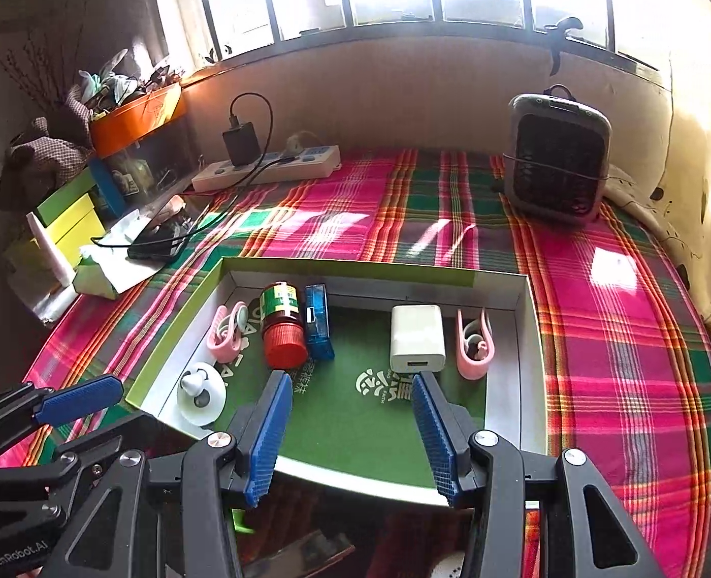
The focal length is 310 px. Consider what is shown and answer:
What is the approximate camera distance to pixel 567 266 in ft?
0.785

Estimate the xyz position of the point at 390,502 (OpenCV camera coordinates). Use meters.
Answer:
(0.016, 0.093, 0.113)

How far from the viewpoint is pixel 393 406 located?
0.173 meters

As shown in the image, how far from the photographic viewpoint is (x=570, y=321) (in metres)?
0.196

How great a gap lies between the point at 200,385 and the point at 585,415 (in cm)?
24.1

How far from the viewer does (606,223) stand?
0.282 m

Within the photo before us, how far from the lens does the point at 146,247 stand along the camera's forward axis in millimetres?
317

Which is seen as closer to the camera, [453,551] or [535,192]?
[453,551]

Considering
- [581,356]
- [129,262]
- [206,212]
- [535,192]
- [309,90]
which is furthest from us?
[309,90]

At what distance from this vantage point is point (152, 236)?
1.100ft

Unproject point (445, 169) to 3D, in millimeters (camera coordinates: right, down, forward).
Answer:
(126, -168, 404)

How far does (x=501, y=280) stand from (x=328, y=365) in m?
0.128

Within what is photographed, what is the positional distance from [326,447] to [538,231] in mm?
278

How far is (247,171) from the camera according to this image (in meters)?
0.442

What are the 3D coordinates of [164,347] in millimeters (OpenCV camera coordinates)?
(-135, 40, 189)

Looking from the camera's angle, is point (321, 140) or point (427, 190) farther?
point (321, 140)

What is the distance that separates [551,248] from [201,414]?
32.0cm

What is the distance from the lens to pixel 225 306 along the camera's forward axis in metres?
0.253

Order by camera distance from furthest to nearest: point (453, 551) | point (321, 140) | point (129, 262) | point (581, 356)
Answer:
point (321, 140)
point (129, 262)
point (581, 356)
point (453, 551)

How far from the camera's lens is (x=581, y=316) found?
19.7cm

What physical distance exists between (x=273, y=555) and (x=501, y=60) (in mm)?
574

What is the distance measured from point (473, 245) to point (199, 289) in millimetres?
239

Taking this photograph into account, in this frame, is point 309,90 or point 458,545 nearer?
point 458,545
